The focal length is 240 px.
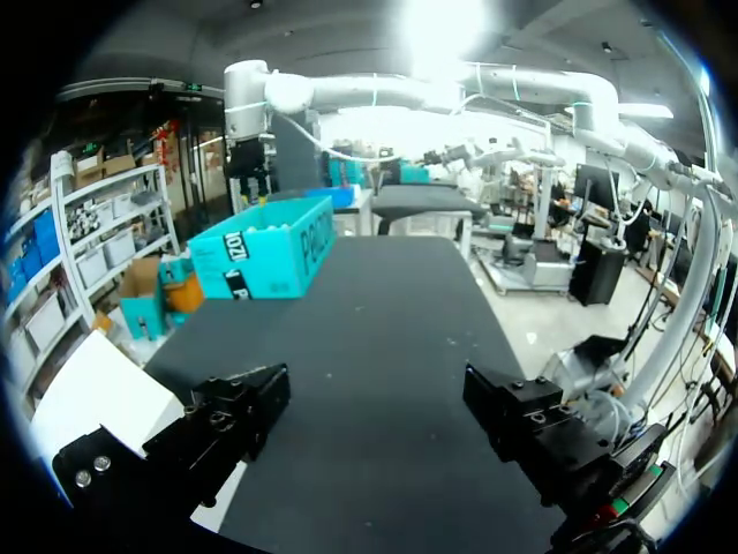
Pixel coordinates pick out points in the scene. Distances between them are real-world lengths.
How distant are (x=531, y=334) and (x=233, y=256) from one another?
169.2cm

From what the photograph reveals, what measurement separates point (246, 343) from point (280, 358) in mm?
86

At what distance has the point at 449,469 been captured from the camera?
19.7cm

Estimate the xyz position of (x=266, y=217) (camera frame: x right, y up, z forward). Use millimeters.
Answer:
(-402, 245, 812)

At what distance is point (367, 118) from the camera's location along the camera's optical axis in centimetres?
454.9

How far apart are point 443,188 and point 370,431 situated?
237.0cm

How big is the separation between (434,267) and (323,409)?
1.516 ft

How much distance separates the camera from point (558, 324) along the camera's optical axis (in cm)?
144.2

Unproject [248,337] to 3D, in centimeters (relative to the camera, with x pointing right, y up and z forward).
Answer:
(-23.6, -9.9, 40.1)

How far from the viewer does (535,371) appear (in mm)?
1117

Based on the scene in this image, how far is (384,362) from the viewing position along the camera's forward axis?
34.9cm

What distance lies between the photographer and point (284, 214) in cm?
80.7

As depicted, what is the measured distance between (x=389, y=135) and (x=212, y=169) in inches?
146.04

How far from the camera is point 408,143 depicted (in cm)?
463.9

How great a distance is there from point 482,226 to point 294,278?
3309 mm

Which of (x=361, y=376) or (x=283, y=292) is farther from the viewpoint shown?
(x=283, y=292)

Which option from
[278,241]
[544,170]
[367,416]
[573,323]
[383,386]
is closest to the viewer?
[367,416]

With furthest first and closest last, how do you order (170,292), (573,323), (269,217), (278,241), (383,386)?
(573,323), (170,292), (269,217), (278,241), (383,386)

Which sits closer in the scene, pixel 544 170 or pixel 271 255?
pixel 271 255

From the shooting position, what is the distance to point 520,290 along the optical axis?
1.785 meters

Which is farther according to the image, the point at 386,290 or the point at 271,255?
the point at 386,290

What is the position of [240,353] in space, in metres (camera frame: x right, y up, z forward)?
(-0.234, -0.120, 0.362)

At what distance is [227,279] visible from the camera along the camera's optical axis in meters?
0.492
